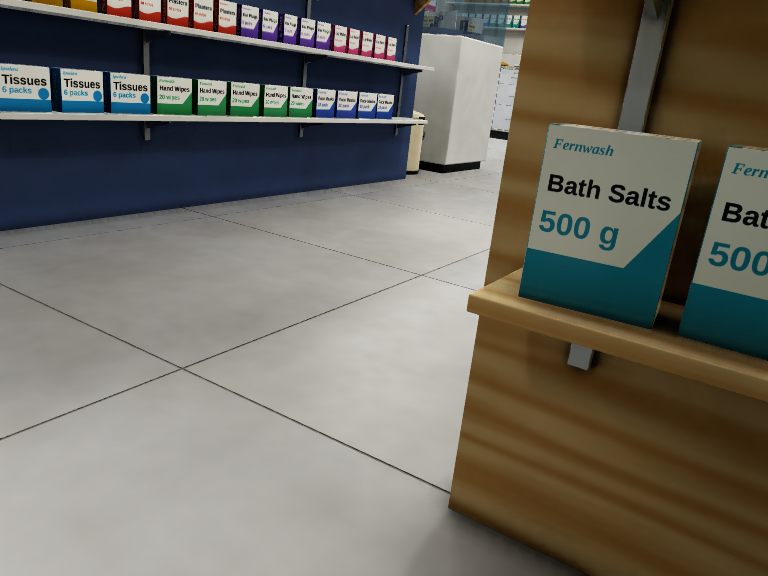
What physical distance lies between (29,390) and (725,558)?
1.019m

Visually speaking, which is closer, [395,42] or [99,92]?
[99,92]

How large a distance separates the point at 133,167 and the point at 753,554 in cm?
210.7

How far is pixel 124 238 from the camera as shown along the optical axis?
6.341 ft

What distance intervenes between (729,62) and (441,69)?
11.949 ft

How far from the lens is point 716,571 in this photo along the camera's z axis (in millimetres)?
674

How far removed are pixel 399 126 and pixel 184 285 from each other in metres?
2.215

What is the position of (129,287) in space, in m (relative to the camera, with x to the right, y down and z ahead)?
(-0.621, -0.001, 1.532)

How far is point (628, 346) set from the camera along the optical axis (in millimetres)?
516

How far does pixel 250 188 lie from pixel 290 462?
196.0cm

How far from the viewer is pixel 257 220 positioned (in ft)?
7.698

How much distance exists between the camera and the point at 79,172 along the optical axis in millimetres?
2028

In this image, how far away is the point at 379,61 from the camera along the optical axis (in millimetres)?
2982

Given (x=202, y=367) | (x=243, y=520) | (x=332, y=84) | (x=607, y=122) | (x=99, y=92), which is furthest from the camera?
(x=332, y=84)

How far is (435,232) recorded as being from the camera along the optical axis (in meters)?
2.469

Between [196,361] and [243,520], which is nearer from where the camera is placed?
[243,520]

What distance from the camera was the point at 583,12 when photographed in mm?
630

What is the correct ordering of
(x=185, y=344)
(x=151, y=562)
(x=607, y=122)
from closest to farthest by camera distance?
(x=607, y=122)
(x=151, y=562)
(x=185, y=344)

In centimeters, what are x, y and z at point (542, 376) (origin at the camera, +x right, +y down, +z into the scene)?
(18.6, 10.4, 73.7)

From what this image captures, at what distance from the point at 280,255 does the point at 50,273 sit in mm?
635

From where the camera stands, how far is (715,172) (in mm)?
596

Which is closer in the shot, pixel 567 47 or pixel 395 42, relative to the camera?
pixel 567 47

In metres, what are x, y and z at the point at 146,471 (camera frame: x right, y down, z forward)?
(-0.326, 0.252, 0.861)
